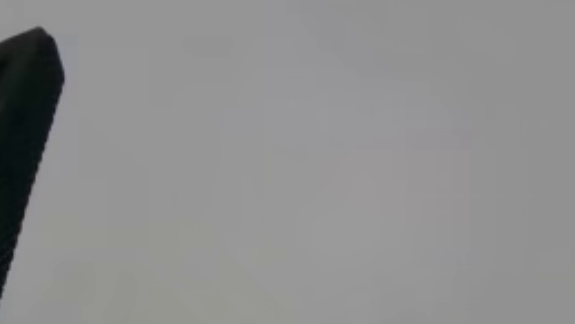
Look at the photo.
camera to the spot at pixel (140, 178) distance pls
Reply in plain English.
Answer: The camera sees the spot at pixel (140, 178) at a depth of 10.9 inches.
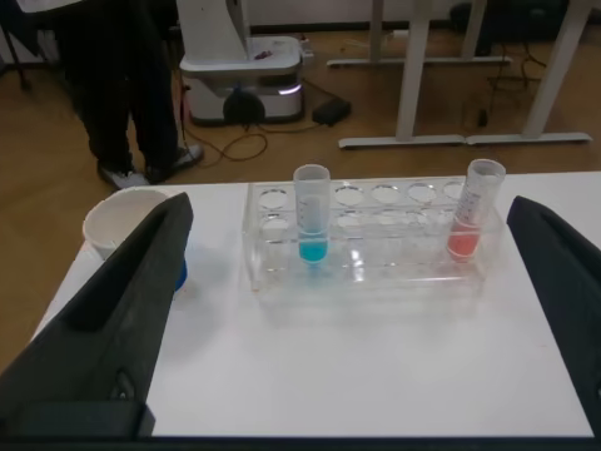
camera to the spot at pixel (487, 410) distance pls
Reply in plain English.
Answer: The camera sees the spot at pixel (487, 410) at a depth of 12.2 inches.
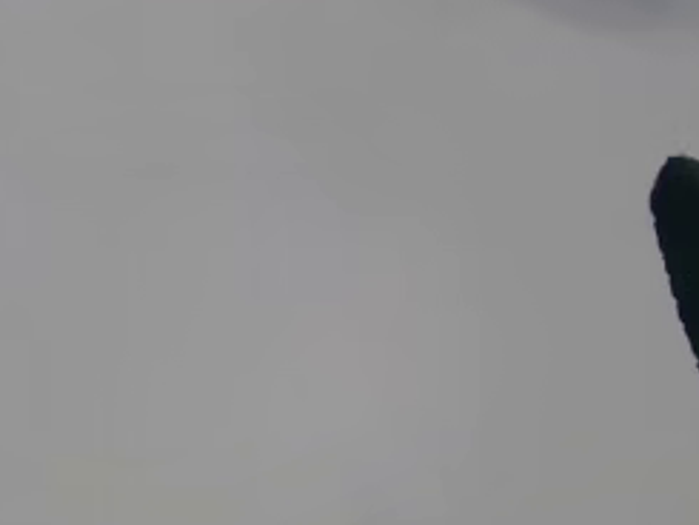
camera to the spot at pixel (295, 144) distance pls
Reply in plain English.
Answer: The camera sees the spot at pixel (295, 144) at a depth of 13.9 inches.
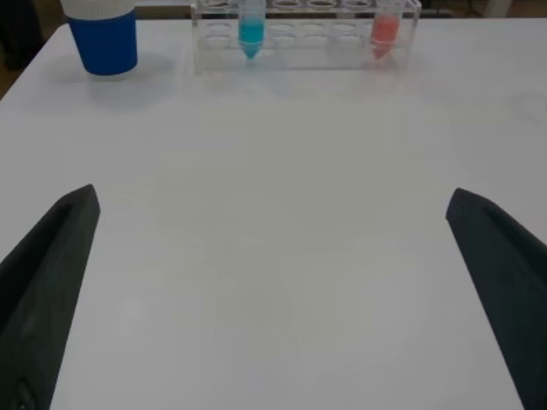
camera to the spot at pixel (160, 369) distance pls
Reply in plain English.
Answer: The camera sees the spot at pixel (160, 369) at a depth of 9.3 inches.
